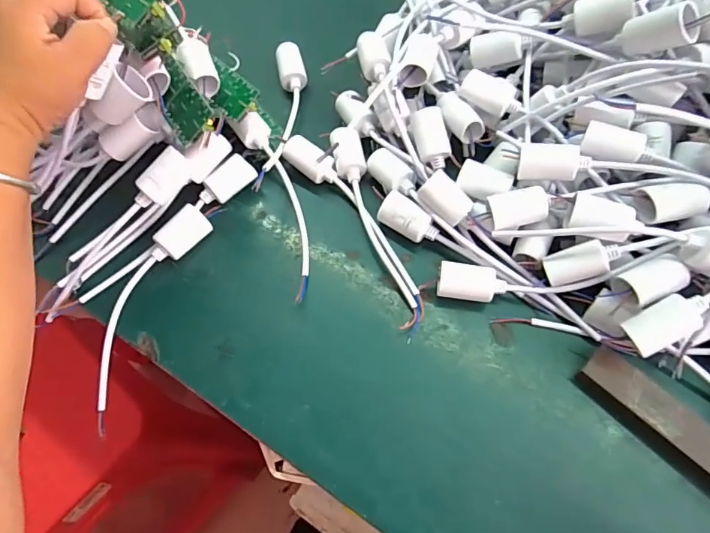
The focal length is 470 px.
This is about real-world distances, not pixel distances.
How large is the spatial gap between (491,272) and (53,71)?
0.335 metres

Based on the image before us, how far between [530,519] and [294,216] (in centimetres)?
30.1

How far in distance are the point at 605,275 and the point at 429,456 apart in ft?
0.631

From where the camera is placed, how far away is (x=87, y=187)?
0.459m

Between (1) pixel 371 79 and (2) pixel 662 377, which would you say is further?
(1) pixel 371 79

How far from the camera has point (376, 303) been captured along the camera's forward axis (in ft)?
1.308

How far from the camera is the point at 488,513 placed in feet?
1.070

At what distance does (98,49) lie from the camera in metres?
0.305

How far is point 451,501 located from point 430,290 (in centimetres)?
16.0

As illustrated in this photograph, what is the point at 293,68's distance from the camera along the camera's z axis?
0.498 m

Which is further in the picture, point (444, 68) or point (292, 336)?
point (444, 68)

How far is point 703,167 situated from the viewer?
0.358 meters

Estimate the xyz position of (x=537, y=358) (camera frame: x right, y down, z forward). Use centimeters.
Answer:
(14.5, 7.3, 37.4)

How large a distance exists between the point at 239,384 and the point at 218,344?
39 mm

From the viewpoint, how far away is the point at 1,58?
0.283m

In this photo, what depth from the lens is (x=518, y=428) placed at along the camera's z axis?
0.353 meters

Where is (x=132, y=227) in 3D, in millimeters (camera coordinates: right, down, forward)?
(-200, -35, 424)

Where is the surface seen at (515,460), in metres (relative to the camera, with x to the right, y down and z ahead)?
(0.117, 0.141, 0.343)

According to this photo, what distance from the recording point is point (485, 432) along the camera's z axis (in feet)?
1.158

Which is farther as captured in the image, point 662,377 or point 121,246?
point 121,246

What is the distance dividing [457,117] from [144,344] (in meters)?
0.332

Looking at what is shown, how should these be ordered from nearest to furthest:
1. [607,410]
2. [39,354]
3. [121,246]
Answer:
[607,410], [121,246], [39,354]

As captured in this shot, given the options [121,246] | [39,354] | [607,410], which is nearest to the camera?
[607,410]
